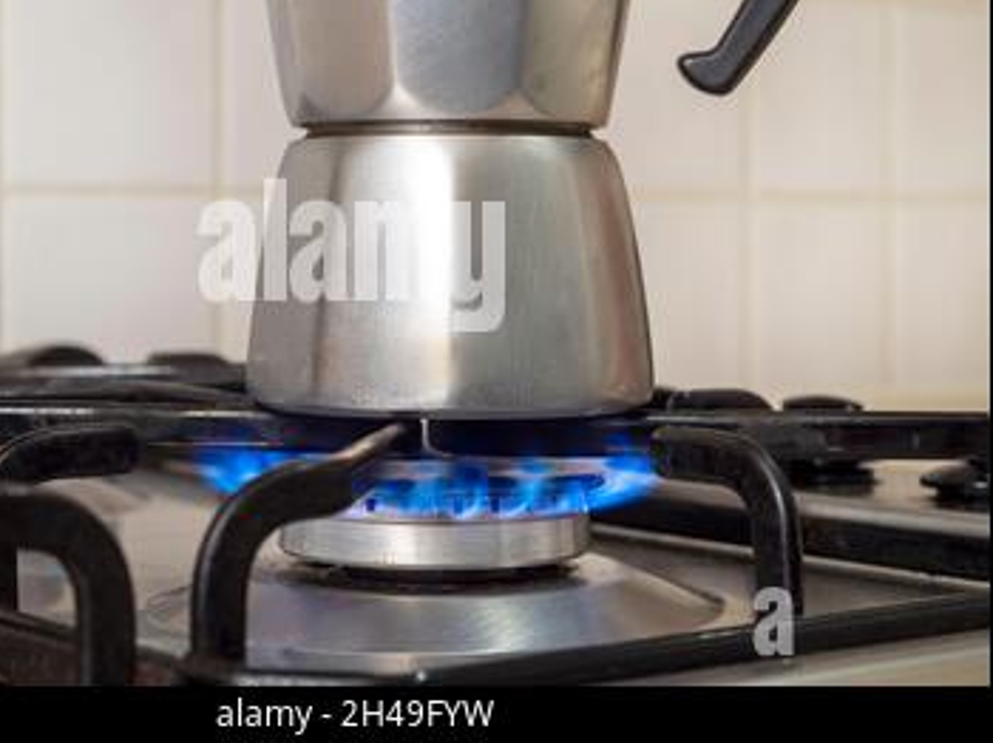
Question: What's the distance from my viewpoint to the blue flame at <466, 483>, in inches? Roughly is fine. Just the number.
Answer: 29

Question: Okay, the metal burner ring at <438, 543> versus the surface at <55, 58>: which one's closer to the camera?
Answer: metal burner ring at <438, 543>

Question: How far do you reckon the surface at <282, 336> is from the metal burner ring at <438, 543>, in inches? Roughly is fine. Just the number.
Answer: 3

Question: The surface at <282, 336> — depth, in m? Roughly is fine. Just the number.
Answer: 0.77

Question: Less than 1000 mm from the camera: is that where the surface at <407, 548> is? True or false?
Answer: True.

